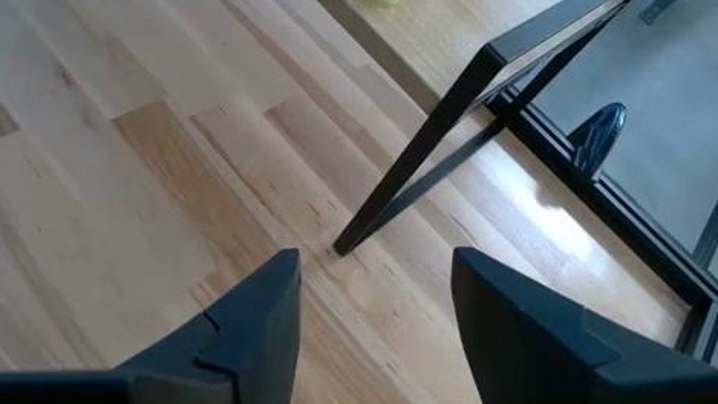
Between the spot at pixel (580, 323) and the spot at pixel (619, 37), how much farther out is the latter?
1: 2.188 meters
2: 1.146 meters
1
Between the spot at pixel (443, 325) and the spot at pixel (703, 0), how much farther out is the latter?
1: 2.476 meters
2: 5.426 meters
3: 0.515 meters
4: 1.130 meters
1
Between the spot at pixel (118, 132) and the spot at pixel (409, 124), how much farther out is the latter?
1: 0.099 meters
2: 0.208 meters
1
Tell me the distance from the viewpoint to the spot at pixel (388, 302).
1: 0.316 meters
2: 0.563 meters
1
